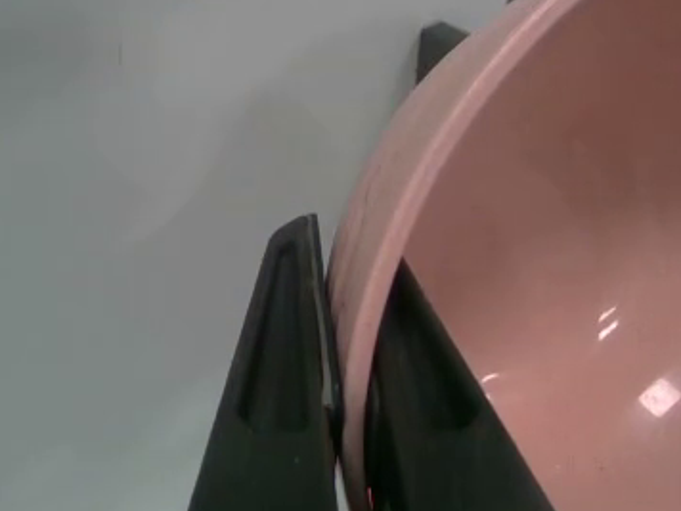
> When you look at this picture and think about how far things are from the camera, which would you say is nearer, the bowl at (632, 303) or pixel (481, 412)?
Pixel (481, 412)
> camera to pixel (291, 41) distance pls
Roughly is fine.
0.17 metres
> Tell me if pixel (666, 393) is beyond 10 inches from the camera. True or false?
False
